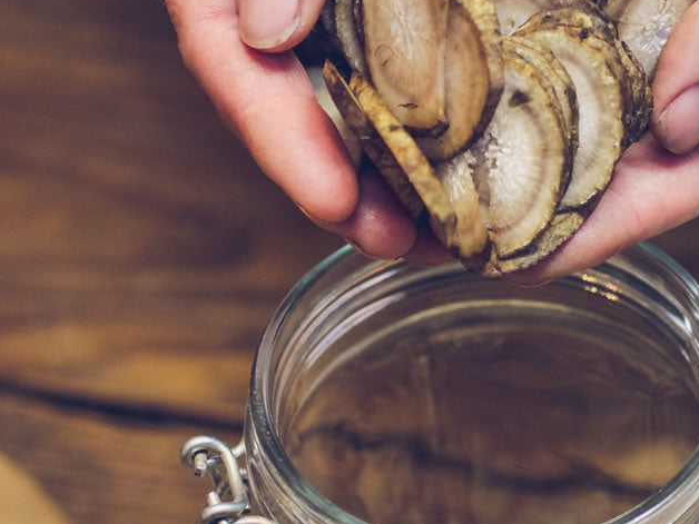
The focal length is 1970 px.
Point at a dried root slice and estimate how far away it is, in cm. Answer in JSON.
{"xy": [521, 158], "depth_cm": 36.9}
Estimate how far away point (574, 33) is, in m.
0.377
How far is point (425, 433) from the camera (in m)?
0.461
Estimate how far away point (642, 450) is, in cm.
45.2
